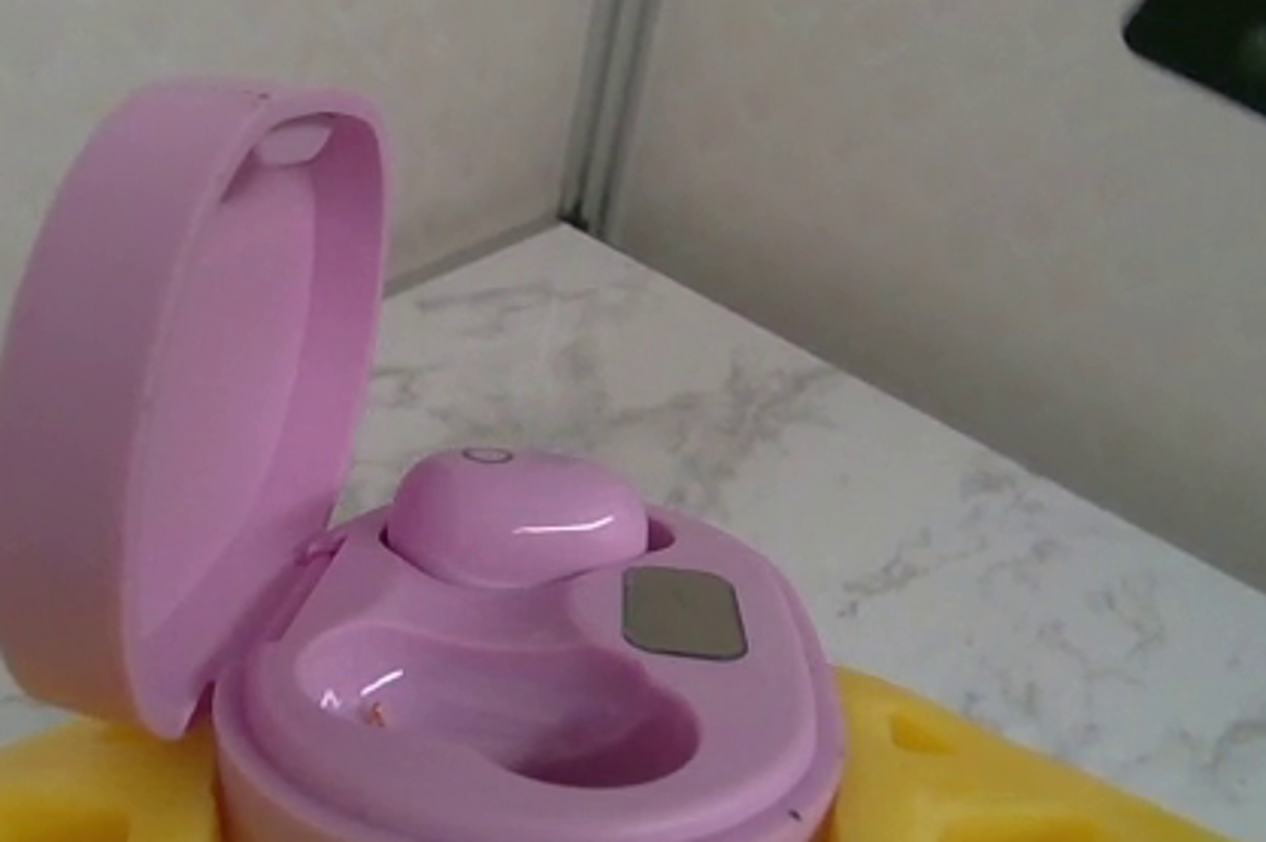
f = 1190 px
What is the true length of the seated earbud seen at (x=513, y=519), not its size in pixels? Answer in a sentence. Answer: I'd put the seated earbud seen at (x=513, y=519) at 0.8 inches.
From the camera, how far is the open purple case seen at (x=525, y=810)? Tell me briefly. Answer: Depth: 2.6 inches.
